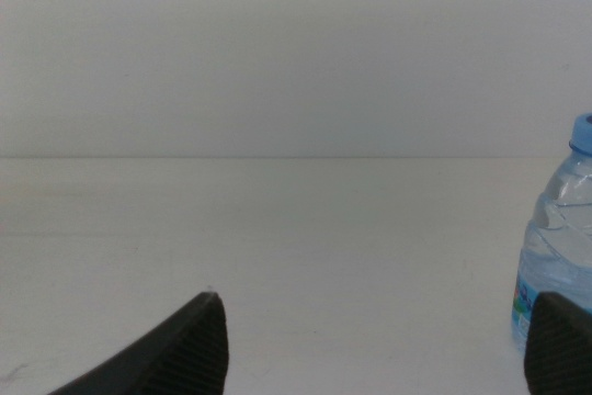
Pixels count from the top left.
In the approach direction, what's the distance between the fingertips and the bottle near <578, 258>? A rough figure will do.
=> That'd be 6 in.
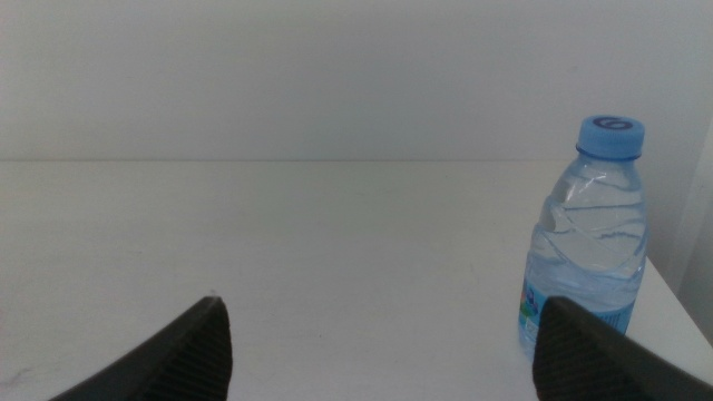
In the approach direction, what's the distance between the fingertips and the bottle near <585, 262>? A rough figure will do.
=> That'd be 6 in.
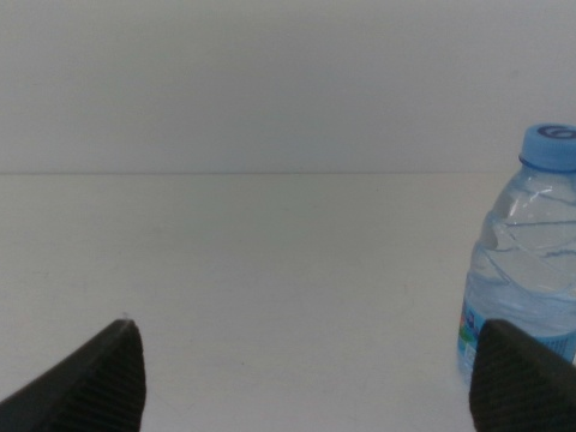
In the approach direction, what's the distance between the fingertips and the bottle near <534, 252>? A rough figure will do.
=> That'd be 6 in.
